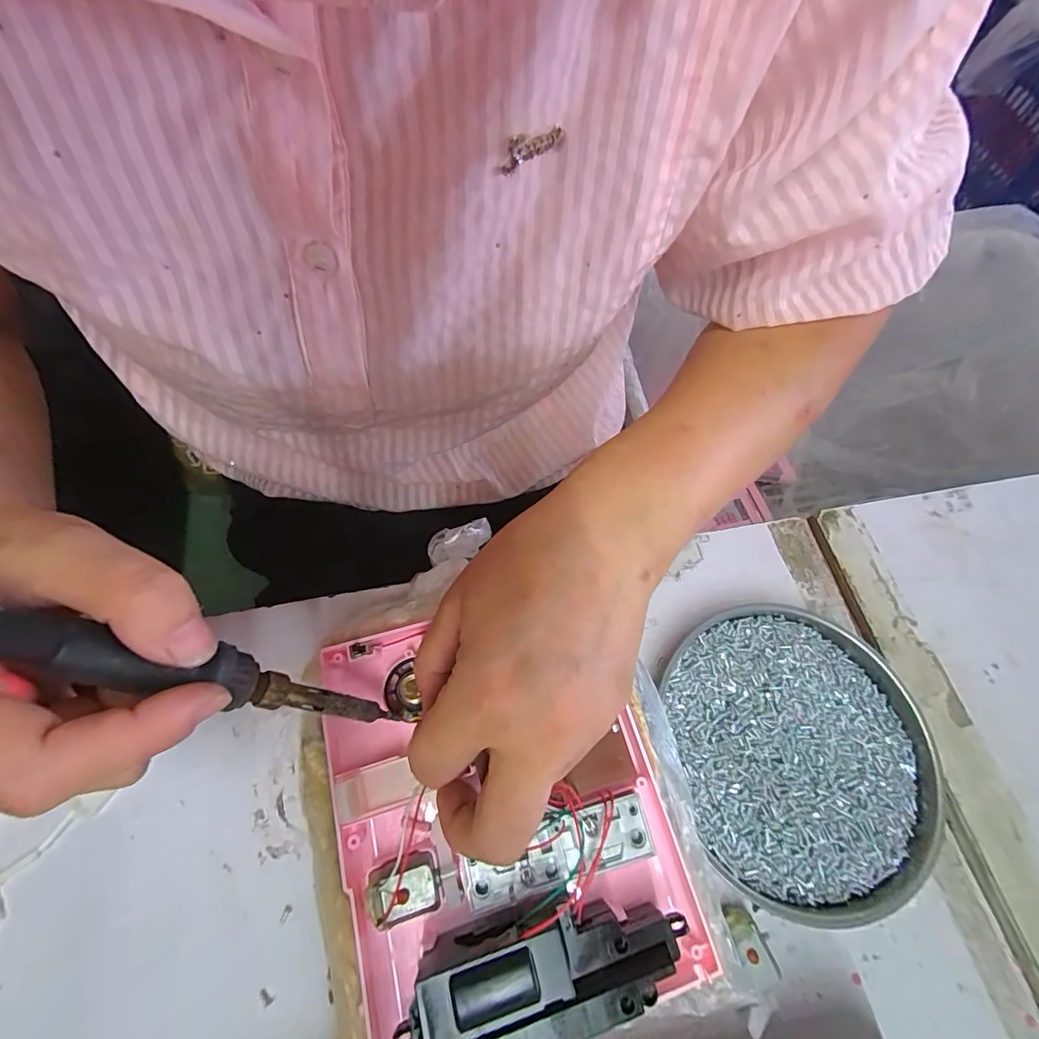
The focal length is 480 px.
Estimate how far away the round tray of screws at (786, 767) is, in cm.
24.1
